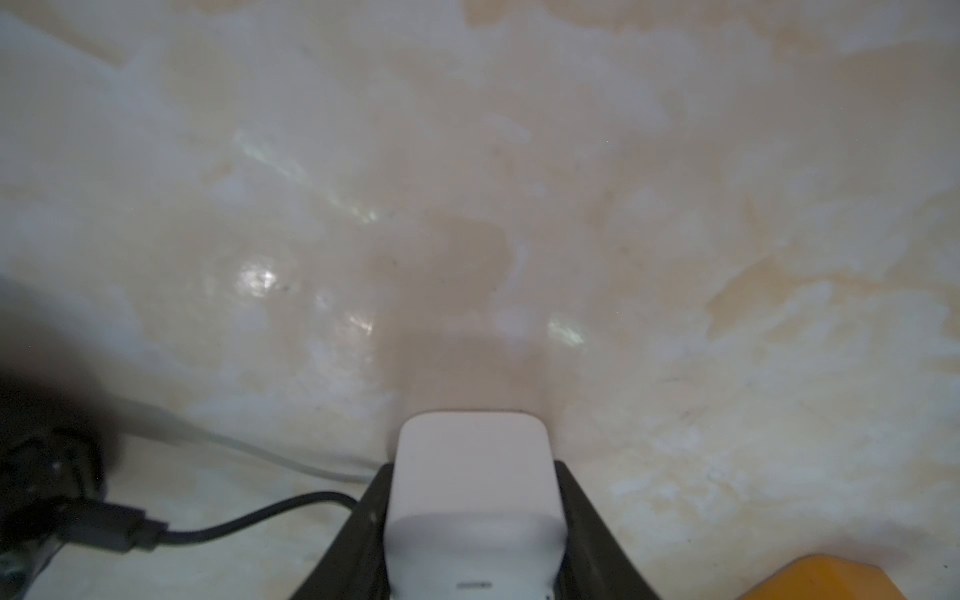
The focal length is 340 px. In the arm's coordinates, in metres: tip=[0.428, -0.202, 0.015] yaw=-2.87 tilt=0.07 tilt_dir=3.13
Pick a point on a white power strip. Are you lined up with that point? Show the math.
White power strip: pixel (469, 514)
Going straight down, the gripper lands at: (475, 482)
Offset right in the picture ~ -0.003 m
Offset up in the picture ~ 0.020 m (as if seen from straight overhead; perspective puts the point's pixel below the landing spot)
Picture right, in the arm's axes = (cos(yaw), sin(yaw)) = (cos(-2.87), sin(-2.87)) = (-0.963, -0.268)
Picture up, in the arm's axes = (-sin(yaw), cos(yaw)) = (0.268, -0.963)
Move = offset right * picture right + offset up * picture up = -0.003 * (-0.963, -0.268) + 0.020 * (0.268, -0.963) = (0.008, -0.018) m
Goal = tip + move = (0.428, -0.202) + (0.008, -0.018) = (0.436, -0.220) m
Distance to move = sqrt(0.008**2 + (-0.018)**2) = 0.01970 m
Lined up (within 0.02 m)? 0.01970 < 0.02, so yes
